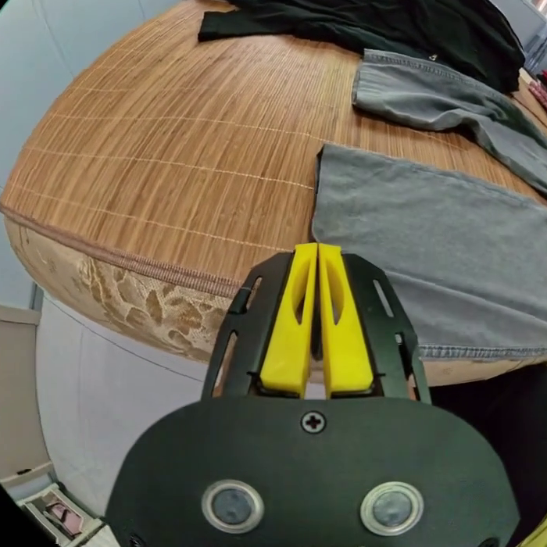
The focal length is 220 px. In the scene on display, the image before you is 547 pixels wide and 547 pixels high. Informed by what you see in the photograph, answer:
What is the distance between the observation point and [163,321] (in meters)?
0.260

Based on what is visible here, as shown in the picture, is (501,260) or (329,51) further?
(329,51)

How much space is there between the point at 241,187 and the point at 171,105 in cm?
23.7

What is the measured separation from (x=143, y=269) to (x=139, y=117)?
0.925 ft

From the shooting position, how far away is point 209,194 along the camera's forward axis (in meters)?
0.256

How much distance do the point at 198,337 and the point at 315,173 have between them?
0.251 m

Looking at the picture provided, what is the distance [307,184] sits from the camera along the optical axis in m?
0.257

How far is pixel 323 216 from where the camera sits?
0.779 ft

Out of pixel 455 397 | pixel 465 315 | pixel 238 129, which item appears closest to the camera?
pixel 465 315

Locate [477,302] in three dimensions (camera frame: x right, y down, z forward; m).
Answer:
(0.265, 0.047, 0.211)

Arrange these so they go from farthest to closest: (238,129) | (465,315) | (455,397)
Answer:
(455,397)
(238,129)
(465,315)

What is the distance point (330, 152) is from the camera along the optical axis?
9.87 inches

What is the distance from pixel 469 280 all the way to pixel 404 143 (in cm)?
23.7

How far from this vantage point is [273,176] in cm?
26.1

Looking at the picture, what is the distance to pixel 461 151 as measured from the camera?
26.9cm

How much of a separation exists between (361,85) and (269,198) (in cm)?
30.8

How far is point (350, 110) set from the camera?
0.288 metres

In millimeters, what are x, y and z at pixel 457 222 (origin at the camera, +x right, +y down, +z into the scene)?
(255, -67, 231)

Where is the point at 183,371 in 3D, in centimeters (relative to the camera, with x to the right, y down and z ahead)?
(-42.2, 44.7, 93.5)

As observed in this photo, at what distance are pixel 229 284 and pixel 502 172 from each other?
0.559 metres

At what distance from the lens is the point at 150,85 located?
1.034 feet

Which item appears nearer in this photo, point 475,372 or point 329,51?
point 475,372

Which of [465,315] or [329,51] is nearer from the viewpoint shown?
[465,315]
